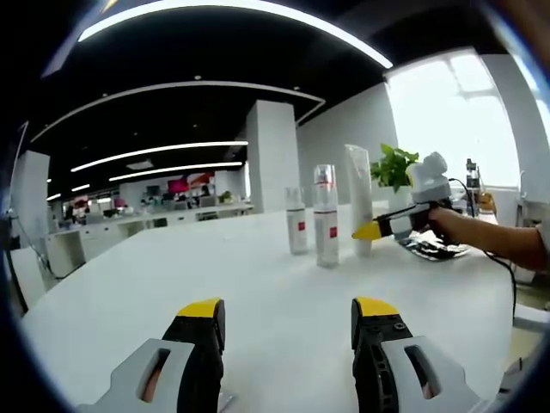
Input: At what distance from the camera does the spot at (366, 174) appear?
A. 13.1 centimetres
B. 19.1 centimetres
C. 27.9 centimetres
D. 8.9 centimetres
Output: C.
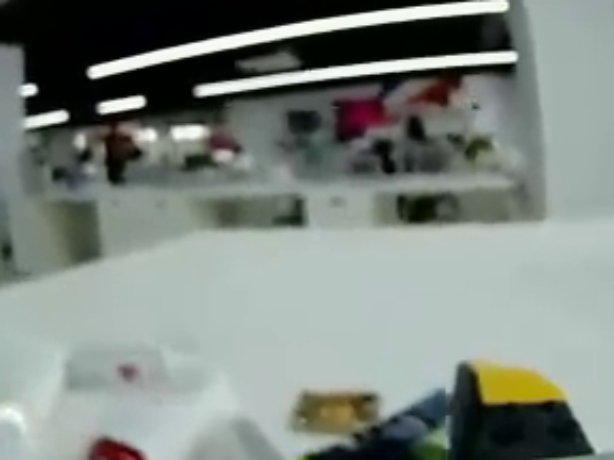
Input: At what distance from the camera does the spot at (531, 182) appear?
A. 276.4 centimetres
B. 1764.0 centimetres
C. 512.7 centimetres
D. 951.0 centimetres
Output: A.
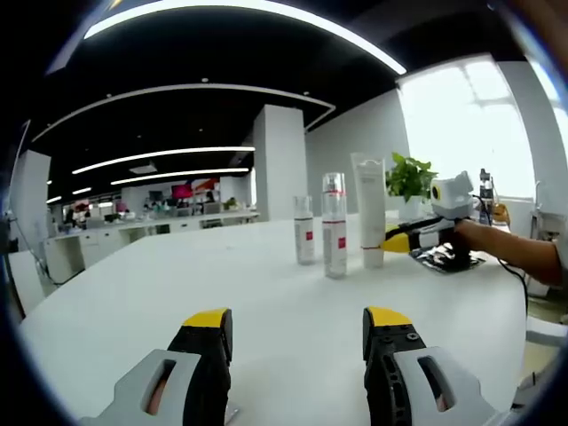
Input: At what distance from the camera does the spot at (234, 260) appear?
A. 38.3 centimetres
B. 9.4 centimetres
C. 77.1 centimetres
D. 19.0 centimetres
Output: A.
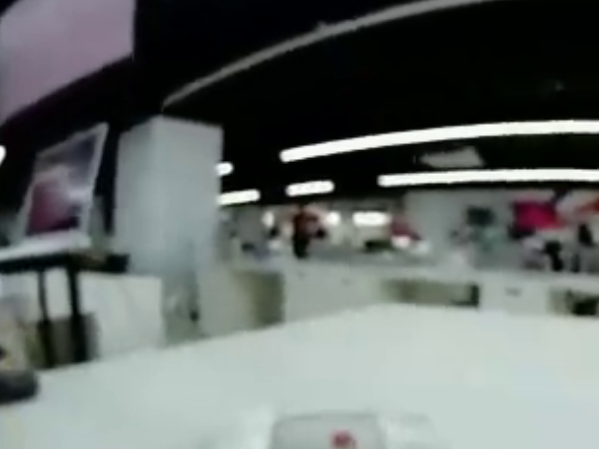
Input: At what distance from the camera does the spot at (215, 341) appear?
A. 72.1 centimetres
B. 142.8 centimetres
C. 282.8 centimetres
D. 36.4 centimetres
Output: A.
